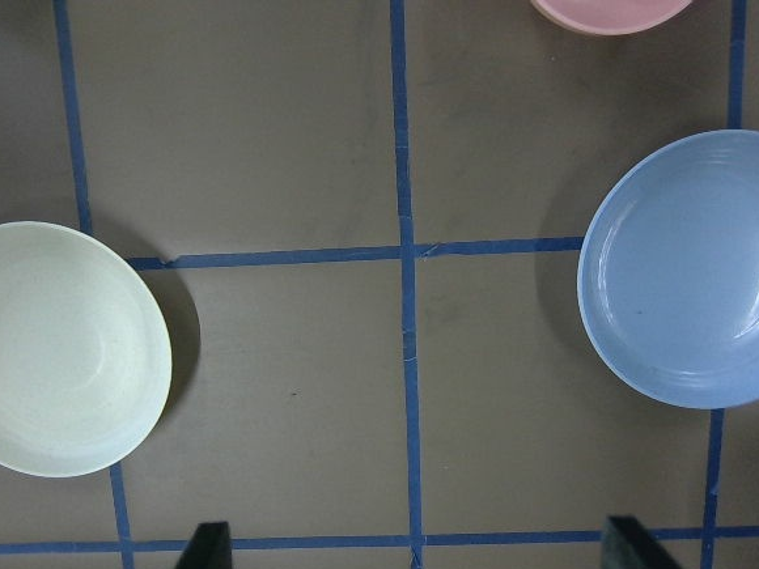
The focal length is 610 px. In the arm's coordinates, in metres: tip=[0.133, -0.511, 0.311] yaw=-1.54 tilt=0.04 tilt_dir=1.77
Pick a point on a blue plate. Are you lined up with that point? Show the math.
Blue plate: pixel (681, 274)
Spot straight below the gripper: (401, 339)
Error right in the image ≈ 0.210 m
Error up in the image ≈ 0.048 m
Image right, in the arm's axes = (cos(yaw), sin(yaw)) = (cos(-1.54), sin(-1.54)) = (0.031, -1.000)
Image up, in the arm's axes = (-sin(yaw), cos(yaw)) = (1.000, 0.031)
Move = error right × image right + error up × image up = 0.210 × (0.031, -1.000) + 0.048 × (1.000, 0.031) = (0.055, -0.209) m
Target = tip + move = (0.133, -0.511) + (0.055, -0.209) = (0.188, -0.720) m
Length of the move = √(0.055² + (-0.209)²) = 0.216 m
Lined up (within 0.02 m)? 0.216 ≥ 0.02, so no
